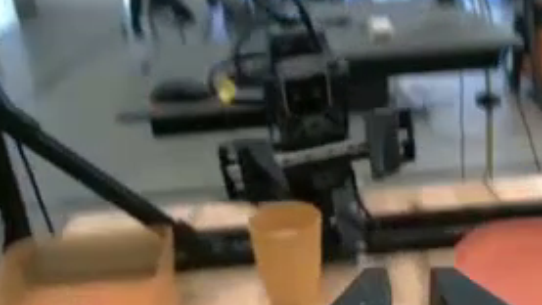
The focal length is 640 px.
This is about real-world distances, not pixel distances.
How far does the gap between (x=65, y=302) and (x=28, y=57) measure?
5.06m

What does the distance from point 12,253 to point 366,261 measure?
0.41 m

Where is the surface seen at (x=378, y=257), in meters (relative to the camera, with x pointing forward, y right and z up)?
(0.778, 0.135, -0.130)

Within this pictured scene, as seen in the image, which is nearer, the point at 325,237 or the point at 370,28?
the point at 325,237

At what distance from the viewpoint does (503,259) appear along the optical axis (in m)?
0.72

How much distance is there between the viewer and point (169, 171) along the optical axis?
314.0cm

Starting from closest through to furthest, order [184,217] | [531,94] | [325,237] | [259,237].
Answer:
[259,237], [325,237], [184,217], [531,94]

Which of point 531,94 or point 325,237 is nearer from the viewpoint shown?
point 325,237

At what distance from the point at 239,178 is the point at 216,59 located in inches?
38.03

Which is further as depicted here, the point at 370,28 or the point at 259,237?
the point at 370,28

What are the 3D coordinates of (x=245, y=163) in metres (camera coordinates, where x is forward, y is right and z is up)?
(0.588, -0.021, -0.010)

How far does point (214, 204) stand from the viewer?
975mm

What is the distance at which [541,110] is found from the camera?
367.4 cm

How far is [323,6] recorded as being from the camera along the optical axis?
160.5 cm

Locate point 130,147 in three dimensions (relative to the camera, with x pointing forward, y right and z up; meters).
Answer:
(3.497, -0.727, 0.020)

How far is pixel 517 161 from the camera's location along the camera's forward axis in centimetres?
300.8

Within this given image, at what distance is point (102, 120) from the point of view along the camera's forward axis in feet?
12.98

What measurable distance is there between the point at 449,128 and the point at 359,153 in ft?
9.84

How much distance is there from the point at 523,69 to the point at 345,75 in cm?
382.0

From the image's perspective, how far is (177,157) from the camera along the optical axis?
10.813 feet

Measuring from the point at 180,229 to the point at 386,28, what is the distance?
0.70 m

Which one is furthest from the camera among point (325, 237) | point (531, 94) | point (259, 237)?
point (531, 94)

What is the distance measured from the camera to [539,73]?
390.7 centimetres
